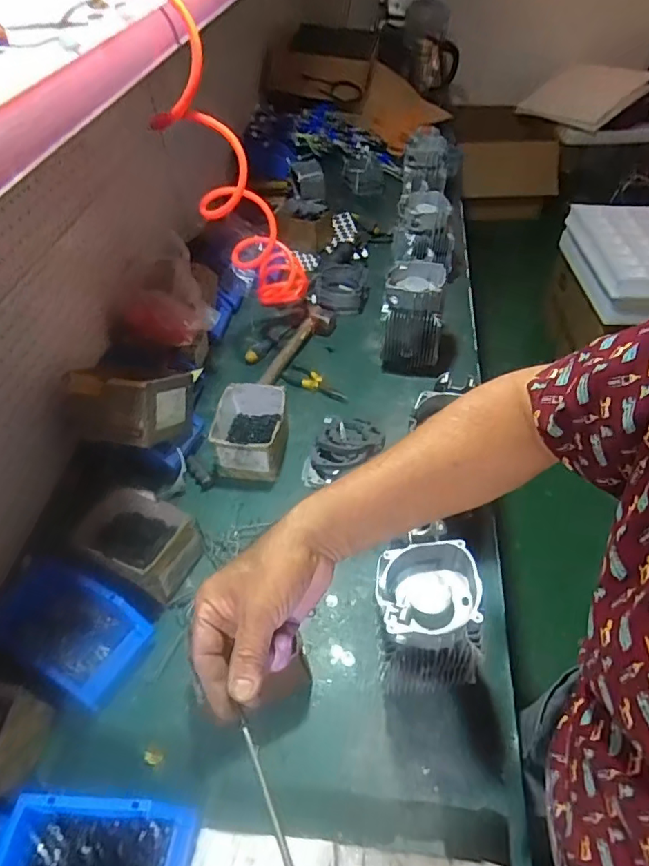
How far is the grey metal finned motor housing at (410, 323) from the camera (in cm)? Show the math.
Endpoints: (417, 260), (407, 374)
True size ≈ 24.3 cm
Apparent size = sqrt((417 - 407)^2 + (374 - 260)^2) = 114 px
Focal length ≈ 530 px
Depth = focal length * true size / apparent size = 530 * 24.3 / 114 = 113.0 cm
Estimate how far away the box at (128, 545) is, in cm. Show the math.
Endpoints: (89, 510), (190, 574)
True size ≈ 18.1 cm
Apparent size = sqrt((190 - 89)^2 + (574 - 510)^2) = 120 px
Depth = focal length * true size / apparent size = 530 * 18.1 / 120 = 79.9 cm
